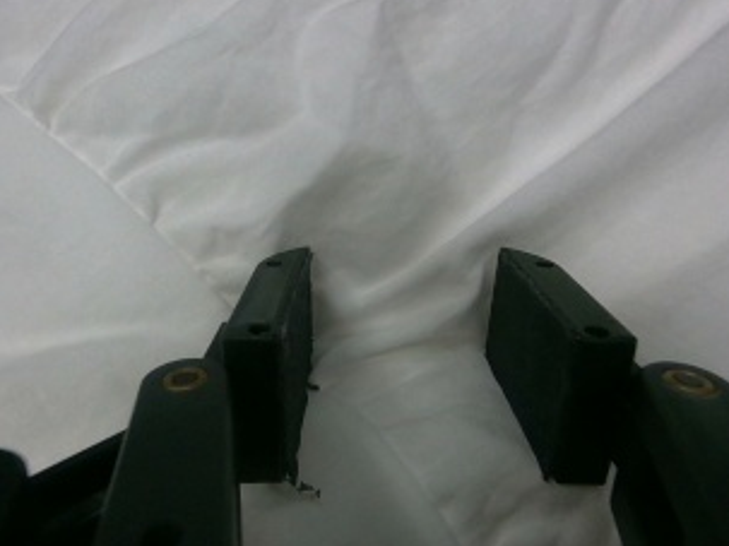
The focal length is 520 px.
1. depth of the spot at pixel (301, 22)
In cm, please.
14.8 cm.
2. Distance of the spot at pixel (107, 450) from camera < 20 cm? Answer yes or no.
Yes.
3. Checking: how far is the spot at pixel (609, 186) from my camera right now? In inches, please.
4.5 in.
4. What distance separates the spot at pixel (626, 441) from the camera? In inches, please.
2.8 in.
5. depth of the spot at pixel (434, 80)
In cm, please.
12.8 cm.
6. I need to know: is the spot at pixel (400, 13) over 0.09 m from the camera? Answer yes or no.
Yes.
